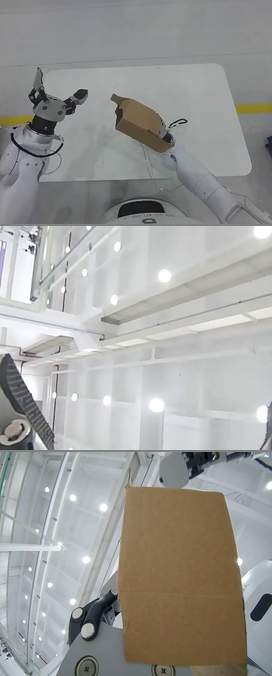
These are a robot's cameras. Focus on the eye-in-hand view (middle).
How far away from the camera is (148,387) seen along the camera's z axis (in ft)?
19.579

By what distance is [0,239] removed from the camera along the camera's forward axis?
714.8 cm

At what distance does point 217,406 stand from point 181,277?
102.92 inches

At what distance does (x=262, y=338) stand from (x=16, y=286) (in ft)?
21.758

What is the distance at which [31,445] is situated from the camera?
0.252ft

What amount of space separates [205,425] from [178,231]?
12.621ft

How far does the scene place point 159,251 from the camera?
5236mm

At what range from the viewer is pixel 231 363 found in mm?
4575

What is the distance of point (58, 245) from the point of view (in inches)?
308.81

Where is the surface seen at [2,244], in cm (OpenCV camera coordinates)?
(-368.3, -257.6, 719.0)

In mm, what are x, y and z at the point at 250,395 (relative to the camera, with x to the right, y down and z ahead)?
(2047, 1021, 4186)

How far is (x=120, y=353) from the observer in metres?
7.035

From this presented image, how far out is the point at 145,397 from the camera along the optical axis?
587.8 centimetres

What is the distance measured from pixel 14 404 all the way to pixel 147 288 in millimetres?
5493

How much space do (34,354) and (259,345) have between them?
6.966m

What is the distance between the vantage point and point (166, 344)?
5934mm

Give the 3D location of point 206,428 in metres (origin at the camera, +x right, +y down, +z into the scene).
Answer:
(1.430, 1.827, 4.742)
